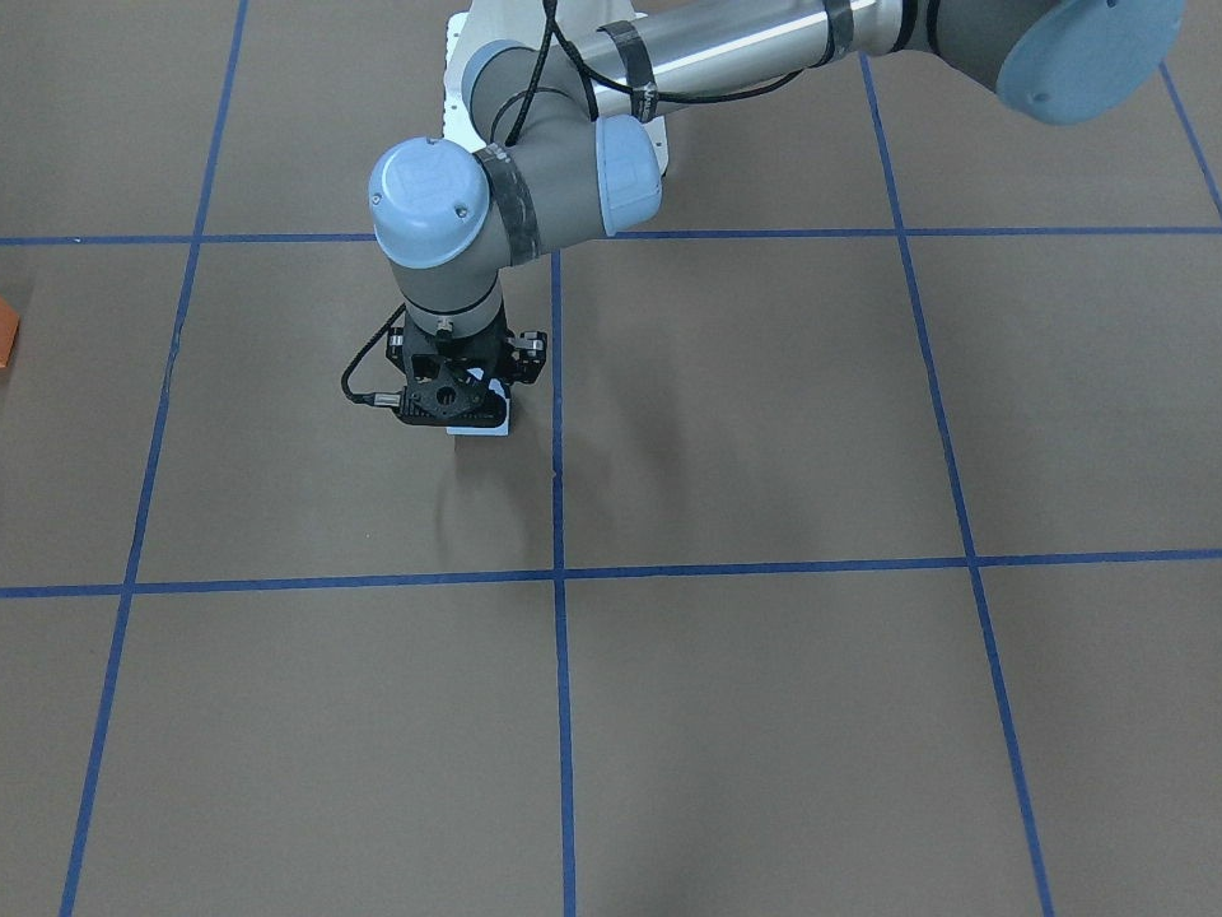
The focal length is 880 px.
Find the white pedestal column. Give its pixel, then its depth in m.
(536, 23), 0.910 m
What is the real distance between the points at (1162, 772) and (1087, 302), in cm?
51.1
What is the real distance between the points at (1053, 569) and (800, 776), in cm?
32.7
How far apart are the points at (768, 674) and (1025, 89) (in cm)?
52.0
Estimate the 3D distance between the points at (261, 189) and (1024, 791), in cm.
100.1
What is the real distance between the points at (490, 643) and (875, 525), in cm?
39.3
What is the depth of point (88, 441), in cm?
87.2
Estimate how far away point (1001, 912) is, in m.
0.72
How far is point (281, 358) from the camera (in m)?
0.92
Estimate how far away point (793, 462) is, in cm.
89.1
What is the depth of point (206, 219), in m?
0.98
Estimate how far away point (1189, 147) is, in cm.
110.4
